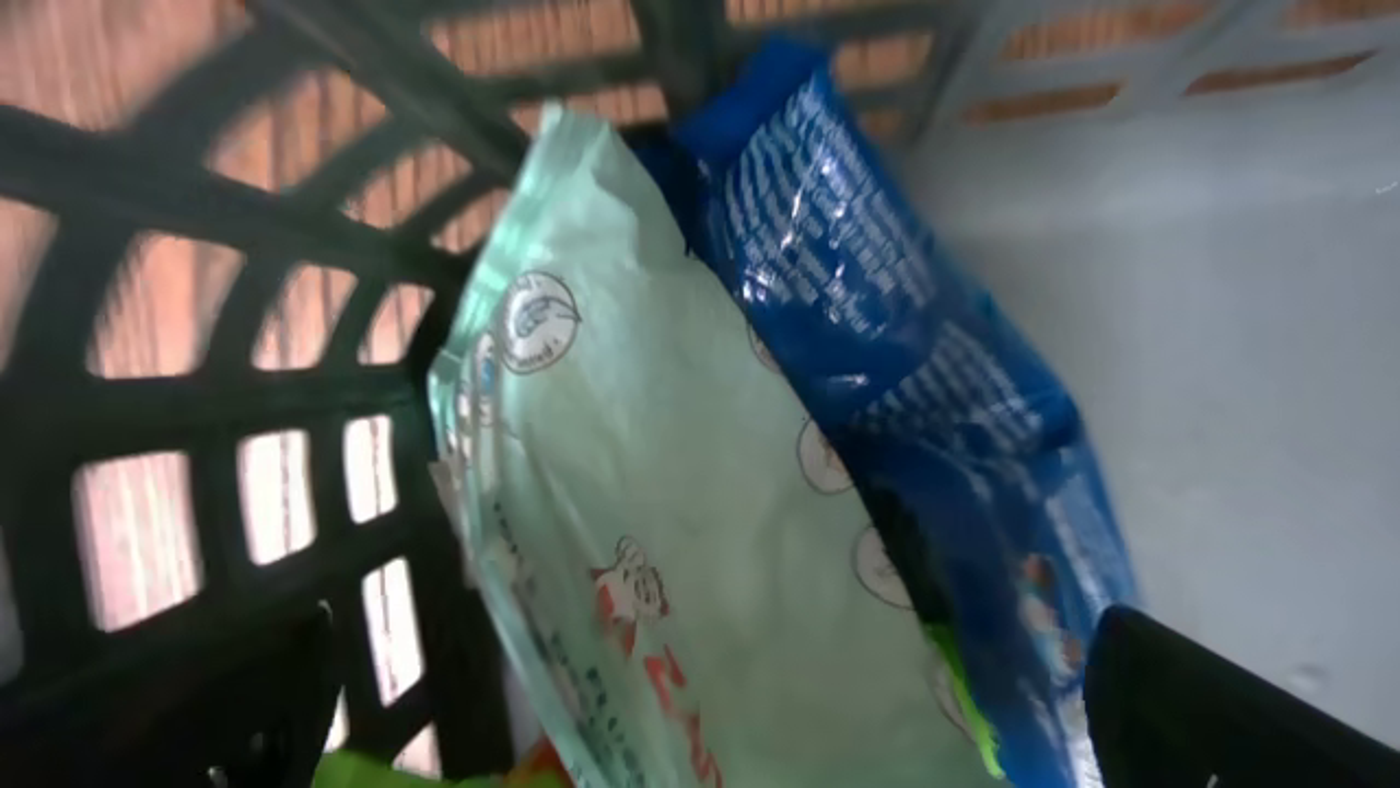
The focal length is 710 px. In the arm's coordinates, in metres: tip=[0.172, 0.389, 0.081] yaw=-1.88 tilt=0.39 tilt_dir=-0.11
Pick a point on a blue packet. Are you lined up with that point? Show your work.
Blue packet: pixel (919, 329)
Where the gripper would land: (696, 646)
Gap right in the picture ≈ 0.031 m
Gap up in the picture ≈ 0.042 m
Picture right, in the arm's axes = (cos(yaw), sin(yaw)) = (cos(-1.88), sin(-1.88)) = (-0.304, -0.953)
Picture up, in the arm's axes = (-sin(yaw), cos(yaw)) = (0.953, -0.304)
Move = gap right * picture right + gap up * picture up = 0.031 * (-0.304, -0.953) + 0.042 * (0.953, -0.304) = (0.031, -0.042) m
New position = tip + move = (0.172, 0.389) + (0.031, -0.042) = (0.203, 0.347) m
Length of the move = sqrt(0.031^2 + (-0.042)^2) = 0.052 m
Lined up (within 0.02 m)? 0.052 >= 0.02, so no
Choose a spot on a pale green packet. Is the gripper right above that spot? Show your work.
Pale green packet: pixel (701, 546)
Where the gripper would land: (696, 646)
Gap right in the picture ≈ 0.000 m
Gap up in the picture ≈ 0.013 m
Picture right, in the arm's axes = (cos(yaw), sin(yaw)) = (cos(-1.88), sin(-1.88)) = (-0.304, -0.953)
Picture up, in the arm's axes = (-sin(yaw), cos(yaw)) = (0.953, -0.304)
Move = gap right * picture right + gap up * picture up = 0.000 * (-0.304, -0.953) + 0.013 * (0.953, -0.304) = (0.012, -0.004) m
New position = tip + move = (0.172, 0.389) + (0.012, -0.004) = (0.184, 0.385) m
Length of the move = sqrt(0.012^2 + (-0.004)^2) = 0.013 m
Lined up (within 0.02 m)? 0.013 < 0.02, so yes
